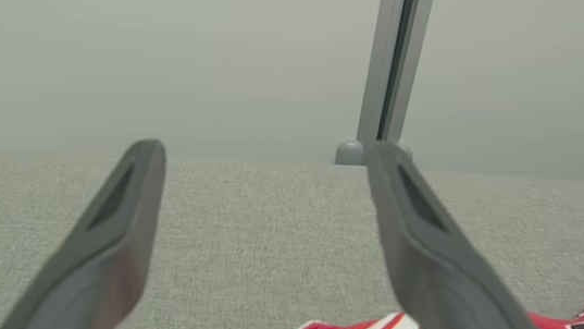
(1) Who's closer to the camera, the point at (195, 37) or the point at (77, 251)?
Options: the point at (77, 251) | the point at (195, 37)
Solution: the point at (77, 251)
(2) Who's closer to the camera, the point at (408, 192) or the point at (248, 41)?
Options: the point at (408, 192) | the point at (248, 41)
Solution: the point at (408, 192)
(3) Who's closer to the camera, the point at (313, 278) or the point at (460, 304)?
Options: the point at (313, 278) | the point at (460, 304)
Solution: the point at (460, 304)
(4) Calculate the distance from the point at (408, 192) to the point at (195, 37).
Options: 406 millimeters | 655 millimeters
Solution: 655 millimeters
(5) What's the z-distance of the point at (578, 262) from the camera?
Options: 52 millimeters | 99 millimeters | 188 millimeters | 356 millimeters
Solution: 356 millimeters
